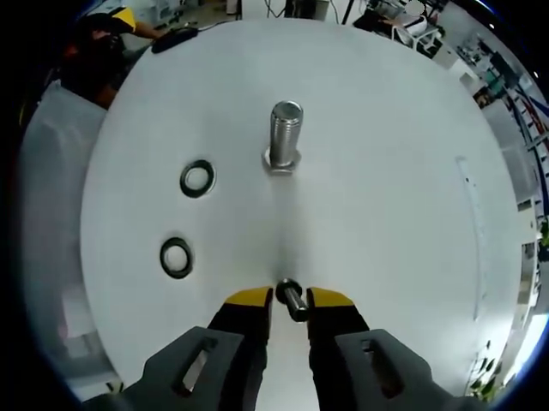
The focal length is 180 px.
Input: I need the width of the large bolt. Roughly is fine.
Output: around 2 centimeters
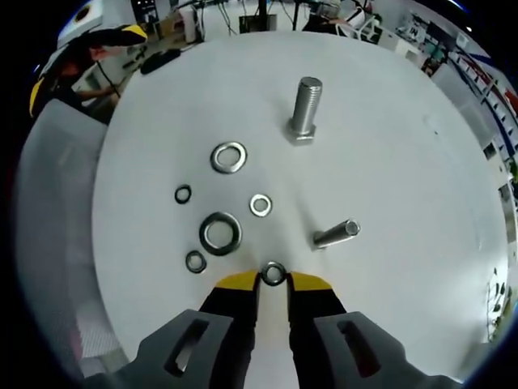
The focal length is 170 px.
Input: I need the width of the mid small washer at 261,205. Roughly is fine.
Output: around 2 centimeters
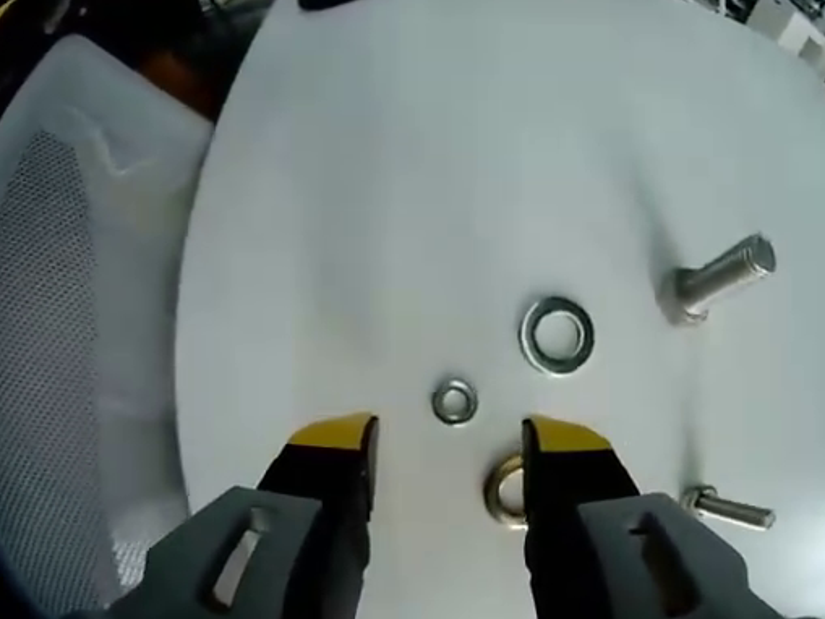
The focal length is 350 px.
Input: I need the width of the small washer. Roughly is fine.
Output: around 2 centimeters
